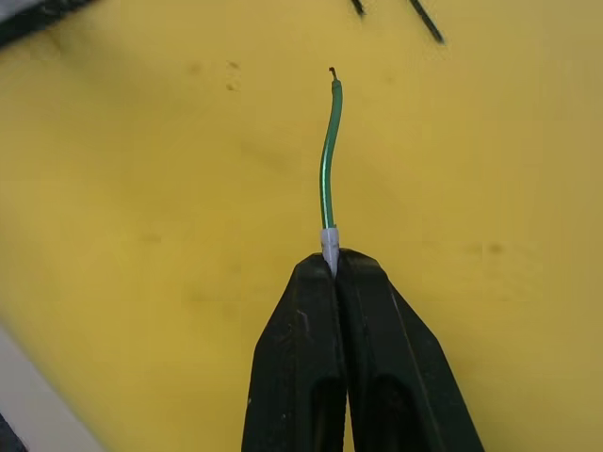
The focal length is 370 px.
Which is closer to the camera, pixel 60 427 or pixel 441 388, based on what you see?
pixel 441 388

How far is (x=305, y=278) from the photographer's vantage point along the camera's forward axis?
0.08 m

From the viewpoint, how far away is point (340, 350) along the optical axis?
0.207ft

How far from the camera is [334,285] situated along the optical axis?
81 millimetres

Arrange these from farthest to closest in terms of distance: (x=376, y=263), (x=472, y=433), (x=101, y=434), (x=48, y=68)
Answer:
(x=48, y=68), (x=101, y=434), (x=376, y=263), (x=472, y=433)

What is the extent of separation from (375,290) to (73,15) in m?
0.20

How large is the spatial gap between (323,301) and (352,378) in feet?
0.05

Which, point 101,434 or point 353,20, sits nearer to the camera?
point 101,434

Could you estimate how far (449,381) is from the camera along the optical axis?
61 millimetres

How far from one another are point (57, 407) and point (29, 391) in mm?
12

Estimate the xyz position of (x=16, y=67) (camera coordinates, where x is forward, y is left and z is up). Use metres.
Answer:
(0.166, 0.132, 0.072)

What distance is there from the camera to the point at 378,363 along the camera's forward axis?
0.198 feet

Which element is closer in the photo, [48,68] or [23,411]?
[23,411]

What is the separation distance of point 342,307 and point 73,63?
0.17m

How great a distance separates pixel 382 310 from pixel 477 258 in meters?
0.10

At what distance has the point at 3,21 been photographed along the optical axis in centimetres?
16.7

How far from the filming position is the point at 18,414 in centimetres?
12.7

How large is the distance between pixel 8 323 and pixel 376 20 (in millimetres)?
215

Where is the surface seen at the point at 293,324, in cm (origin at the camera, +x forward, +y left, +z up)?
(6.8, 0.2, -1.9)

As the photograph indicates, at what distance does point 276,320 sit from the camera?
0.07m

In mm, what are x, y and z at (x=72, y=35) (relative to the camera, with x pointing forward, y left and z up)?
(173, 111, 90)

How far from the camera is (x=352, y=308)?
73 millimetres

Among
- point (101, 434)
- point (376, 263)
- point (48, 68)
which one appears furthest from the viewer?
point (48, 68)
